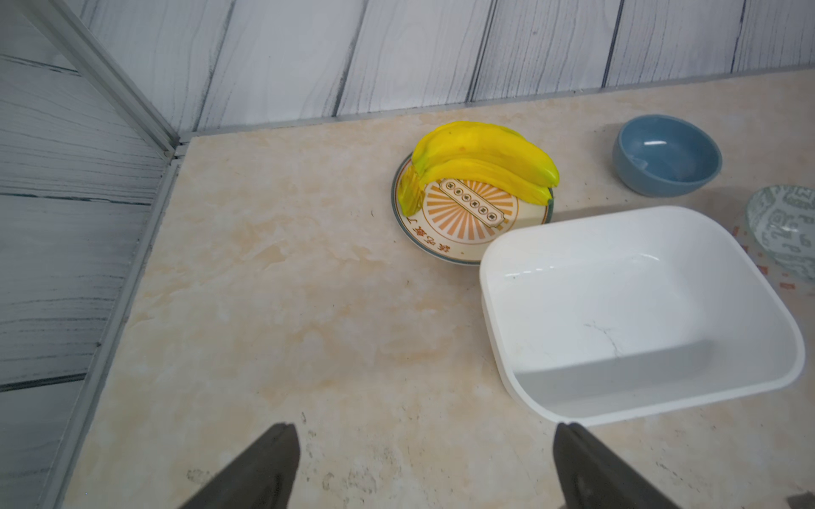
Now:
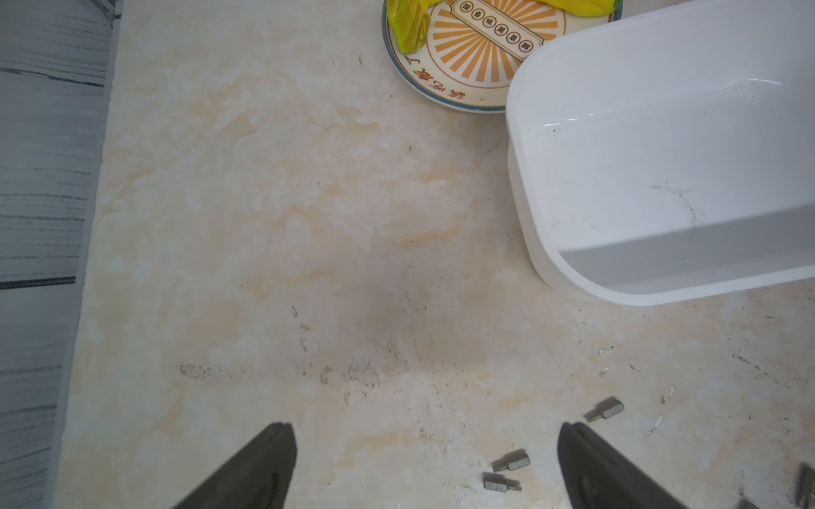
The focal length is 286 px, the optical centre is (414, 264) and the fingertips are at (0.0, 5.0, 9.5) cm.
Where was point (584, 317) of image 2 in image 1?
[544, 428]
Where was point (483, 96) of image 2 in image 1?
[463, 250]
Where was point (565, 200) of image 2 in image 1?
[523, 331]
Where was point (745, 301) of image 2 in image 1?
[659, 418]
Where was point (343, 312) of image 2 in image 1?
[347, 420]
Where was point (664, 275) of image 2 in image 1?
[599, 395]
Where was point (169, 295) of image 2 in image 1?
[187, 399]
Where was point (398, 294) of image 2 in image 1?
[395, 404]
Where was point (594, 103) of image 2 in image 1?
[541, 262]
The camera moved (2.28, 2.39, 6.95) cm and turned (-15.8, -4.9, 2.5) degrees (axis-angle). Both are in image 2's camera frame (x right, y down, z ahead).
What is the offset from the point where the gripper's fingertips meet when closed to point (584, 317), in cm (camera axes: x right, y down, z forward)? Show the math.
In image 1: (544, 428)
Lens distortion: small
Corrected for the turn = (544, 428) rotated by (15.8, 4.9, -2.5) degrees = (564, 334)
Shift in x = 564 − 584 = -20 px
Pixels from centre = 564 − 414 = 150 px
Depth = (focal length × move right − pixels from centre × move ahead) / shift = (286 × 2.28 − 150 × 6.95) / (-20) = (652.08 − 1042.5) / (-20) = -390.42 / (-20) = 19.5 cm
Right of the camera ≈ 11.7 cm
Down from the camera ≈ 3.3 cm
Offset = (right, down, depth) − fingertips = (11.7, 3.3, 19.5) − (0.0, 5.0, 9.5) = (11.7, -1.7, 10.0) cm
Would the fingertips close on that exact spot? no
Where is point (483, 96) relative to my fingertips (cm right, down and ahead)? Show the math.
In image 1: (463, 250)
Lens distortion: small, but non-square pixels can throw off triangulation
Estimated depth ≈ 23.9 cm
Right of the camera ≈ 5.8 cm
Down from the camera ≈ -13.2 cm
Offset = (right, down, depth) − fingertips = (5.8, -13.2, 23.9) − (0.0, 5.0, 9.5) = (5.8, -18.2, 14.4) cm
Would the fingertips close on that exact spot? no
